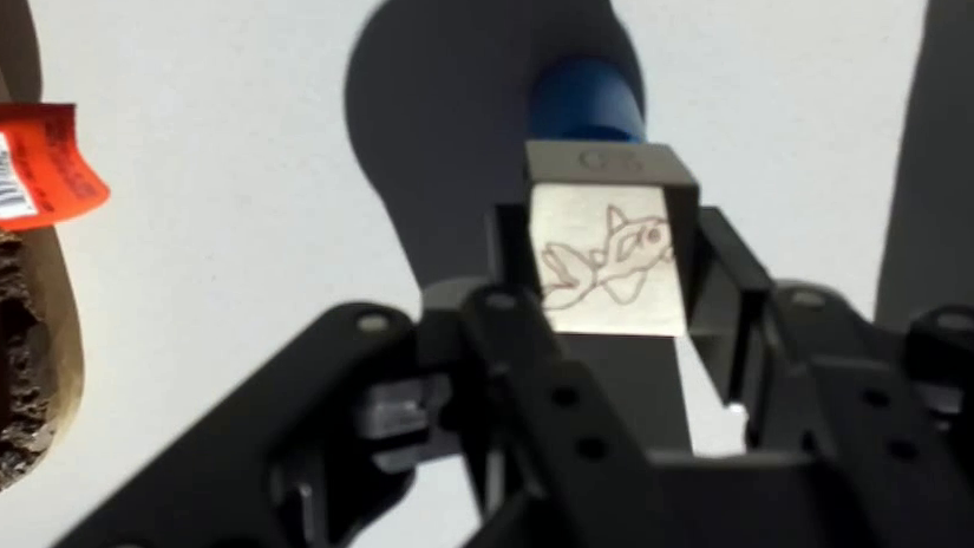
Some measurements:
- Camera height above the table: 243 millimeters.
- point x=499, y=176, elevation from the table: 0 millimeters.
